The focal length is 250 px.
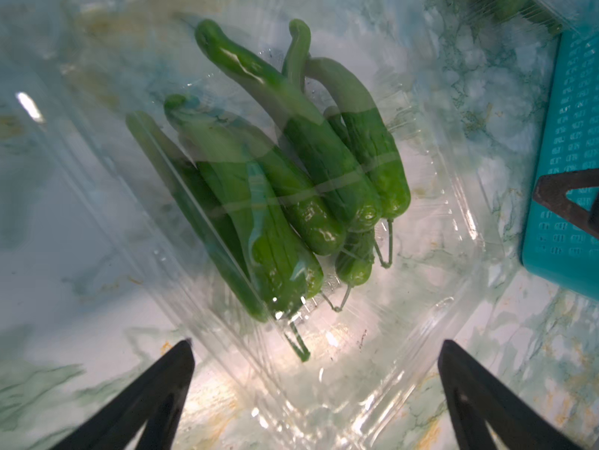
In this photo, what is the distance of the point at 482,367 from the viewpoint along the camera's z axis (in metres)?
0.079

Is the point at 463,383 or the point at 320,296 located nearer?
the point at 463,383

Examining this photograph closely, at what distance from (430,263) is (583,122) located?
0.664ft

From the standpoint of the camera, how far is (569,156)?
0.225 metres

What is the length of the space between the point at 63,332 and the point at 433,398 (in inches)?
9.81

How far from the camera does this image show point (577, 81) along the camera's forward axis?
235 mm

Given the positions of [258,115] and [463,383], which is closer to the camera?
[463,383]

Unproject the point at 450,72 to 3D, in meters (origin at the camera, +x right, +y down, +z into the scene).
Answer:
(0.126, -0.119, 0.197)

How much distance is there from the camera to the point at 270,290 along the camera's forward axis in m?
0.110

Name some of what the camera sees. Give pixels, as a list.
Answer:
- clear container (444,242)

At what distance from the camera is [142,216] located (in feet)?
0.405

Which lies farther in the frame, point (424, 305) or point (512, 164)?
point (512, 164)

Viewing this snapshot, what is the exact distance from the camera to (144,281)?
0.412ft

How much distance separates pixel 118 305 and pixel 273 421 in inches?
4.21

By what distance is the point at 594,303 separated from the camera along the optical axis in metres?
0.326

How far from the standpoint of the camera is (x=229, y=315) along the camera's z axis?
0.142 meters

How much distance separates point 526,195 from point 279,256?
286 mm

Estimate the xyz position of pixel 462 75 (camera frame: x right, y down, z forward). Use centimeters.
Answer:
(14.0, -12.0, 20.3)
